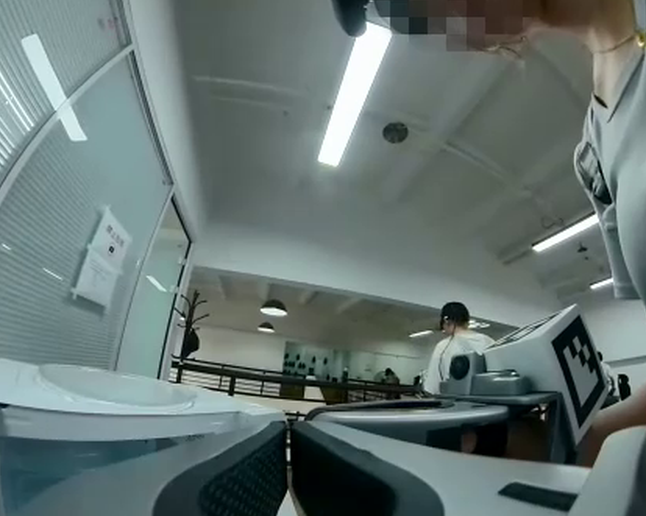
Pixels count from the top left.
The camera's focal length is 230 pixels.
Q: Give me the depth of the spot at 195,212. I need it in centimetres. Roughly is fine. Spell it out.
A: Two hundred twenty-six centimetres.
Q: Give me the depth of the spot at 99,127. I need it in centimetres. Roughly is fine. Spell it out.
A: Seventy-four centimetres.
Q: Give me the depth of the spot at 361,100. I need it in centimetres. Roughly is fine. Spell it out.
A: One hundred fifty-six centimetres.
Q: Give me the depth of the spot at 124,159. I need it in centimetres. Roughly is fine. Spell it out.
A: Ninety-nine centimetres.
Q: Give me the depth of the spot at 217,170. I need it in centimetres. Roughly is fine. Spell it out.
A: Two hundred eighty centimetres.
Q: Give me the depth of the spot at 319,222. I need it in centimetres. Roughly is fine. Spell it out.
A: Three hundred sixteen centimetres.
